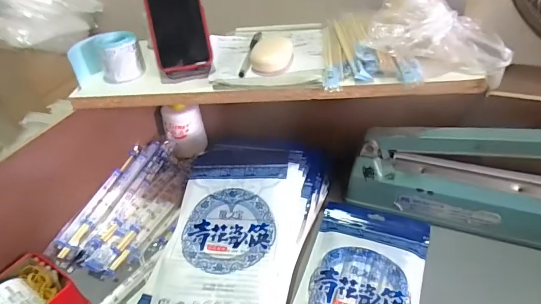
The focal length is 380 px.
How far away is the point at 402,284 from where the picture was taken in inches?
18.50

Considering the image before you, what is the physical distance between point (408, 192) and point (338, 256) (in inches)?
5.57

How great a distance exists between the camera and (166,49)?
1.747 feet

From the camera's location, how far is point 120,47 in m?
0.530

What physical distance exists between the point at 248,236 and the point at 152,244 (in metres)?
0.157

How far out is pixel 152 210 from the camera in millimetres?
597

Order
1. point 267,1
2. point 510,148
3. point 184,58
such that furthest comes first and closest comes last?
point 267,1
point 184,58
point 510,148

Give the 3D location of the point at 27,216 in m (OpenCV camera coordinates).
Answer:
(-0.325, 0.086, 0.510)

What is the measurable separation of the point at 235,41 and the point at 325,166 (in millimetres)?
254

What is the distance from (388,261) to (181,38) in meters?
0.413

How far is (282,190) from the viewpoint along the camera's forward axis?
0.537 meters

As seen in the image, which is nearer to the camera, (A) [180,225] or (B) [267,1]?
(A) [180,225]

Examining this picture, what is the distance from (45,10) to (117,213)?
2.575 feet

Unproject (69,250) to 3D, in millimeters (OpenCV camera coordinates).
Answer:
(-287, 142, 545)

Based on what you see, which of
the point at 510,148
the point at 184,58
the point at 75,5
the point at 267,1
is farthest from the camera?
the point at 267,1

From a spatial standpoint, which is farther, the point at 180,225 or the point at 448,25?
the point at 180,225

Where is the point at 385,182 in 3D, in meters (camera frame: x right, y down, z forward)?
(0.167, 0.044, 0.556)

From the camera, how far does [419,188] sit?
539 millimetres

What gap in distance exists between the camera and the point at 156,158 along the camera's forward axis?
0.662 m

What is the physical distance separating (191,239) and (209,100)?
190 mm

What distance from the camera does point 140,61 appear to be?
567 millimetres

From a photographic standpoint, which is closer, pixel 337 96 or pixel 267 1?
pixel 337 96

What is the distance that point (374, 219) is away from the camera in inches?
22.15
